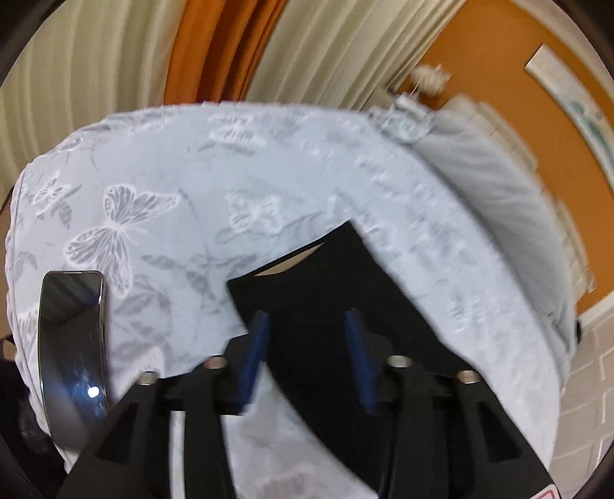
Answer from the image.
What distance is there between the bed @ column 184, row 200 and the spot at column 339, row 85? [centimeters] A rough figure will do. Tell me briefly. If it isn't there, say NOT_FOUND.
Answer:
The distance is about 150 cm.
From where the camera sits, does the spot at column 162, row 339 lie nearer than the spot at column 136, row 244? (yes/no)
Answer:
yes
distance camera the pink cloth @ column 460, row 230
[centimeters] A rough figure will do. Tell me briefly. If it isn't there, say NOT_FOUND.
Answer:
NOT_FOUND
